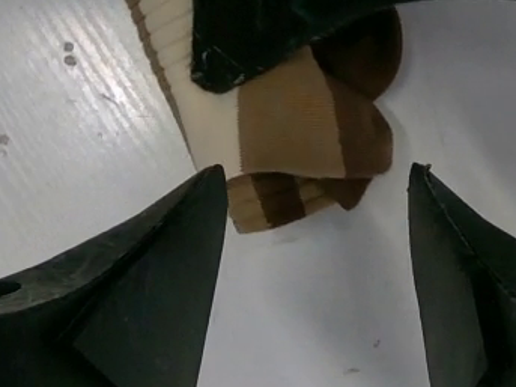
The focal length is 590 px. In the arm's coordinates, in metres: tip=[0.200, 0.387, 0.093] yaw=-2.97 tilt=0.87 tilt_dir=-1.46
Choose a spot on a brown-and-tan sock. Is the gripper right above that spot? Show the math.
Brown-and-tan sock: at (301, 140)
Going straight down, the gripper lands at: (312, 168)
Gap right in the picture ≈ -0.004 m
Gap up in the picture ≈ 0.008 m
Picture right, in the arm's axes = (cos(yaw), sin(yaw)) = (cos(-2.97), sin(-2.97)) = (-0.985, -0.171)
Picture up, in the arm's axes = (-sin(yaw), cos(yaw)) = (0.171, -0.985)
Move = gap right × picture right + gap up × picture up = -0.004 × (-0.985, -0.171) + 0.008 × (0.171, -0.985) = (0.005, -0.007) m
Target = tip + move = (0.200, 0.387) + (0.005, -0.007) = (0.205, 0.380) m
Distance to move = √(0.005² + (-0.007)²) = 0.009 m
Lined up (within 0.02 m)? 0.009 < 0.02, so yes
